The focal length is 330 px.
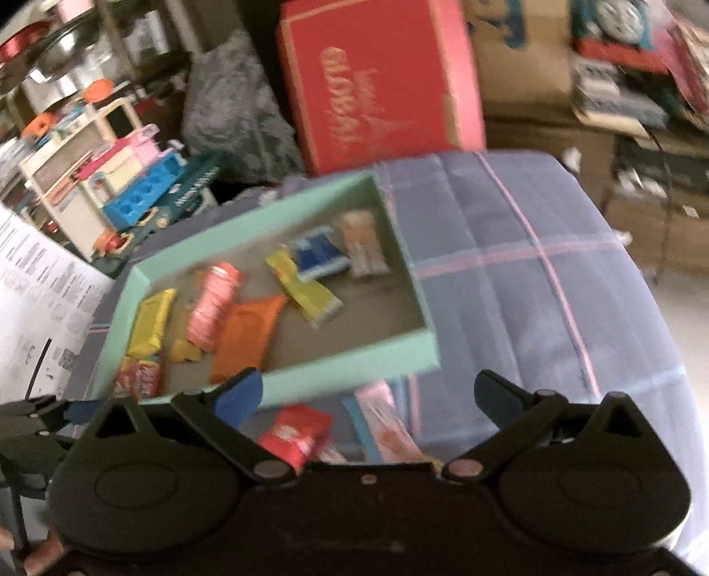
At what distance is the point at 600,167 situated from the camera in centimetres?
52.0

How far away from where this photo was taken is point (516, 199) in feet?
1.225

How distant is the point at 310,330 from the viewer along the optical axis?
1.048 feet

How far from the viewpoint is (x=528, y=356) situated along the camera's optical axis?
24.8cm

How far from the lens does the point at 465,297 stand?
300 millimetres

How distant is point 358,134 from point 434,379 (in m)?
0.461

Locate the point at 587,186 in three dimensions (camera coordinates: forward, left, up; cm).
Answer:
(56.7, -47.2, 22.7)

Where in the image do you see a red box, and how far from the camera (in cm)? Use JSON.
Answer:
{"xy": [376, 84], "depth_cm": 48.7}

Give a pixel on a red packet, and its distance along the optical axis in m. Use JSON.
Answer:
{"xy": [294, 433], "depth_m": 0.240}

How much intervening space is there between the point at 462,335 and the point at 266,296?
219 millimetres

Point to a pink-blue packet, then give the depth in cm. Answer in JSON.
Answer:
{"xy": [386, 429], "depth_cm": 23.2}

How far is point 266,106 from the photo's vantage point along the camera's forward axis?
795mm

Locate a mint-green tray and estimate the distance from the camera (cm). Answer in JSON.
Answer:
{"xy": [346, 359], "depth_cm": 23.3}

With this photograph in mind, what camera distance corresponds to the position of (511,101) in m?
0.529

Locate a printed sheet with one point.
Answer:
(35, 302)

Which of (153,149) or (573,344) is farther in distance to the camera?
(153,149)

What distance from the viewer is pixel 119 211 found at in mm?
696

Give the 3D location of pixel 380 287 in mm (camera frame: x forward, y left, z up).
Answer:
(329, -13, 5)

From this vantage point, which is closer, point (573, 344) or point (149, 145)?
point (573, 344)

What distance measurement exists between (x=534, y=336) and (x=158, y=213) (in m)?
0.924

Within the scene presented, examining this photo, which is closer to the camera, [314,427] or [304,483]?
[304,483]

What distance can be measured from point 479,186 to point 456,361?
253 millimetres
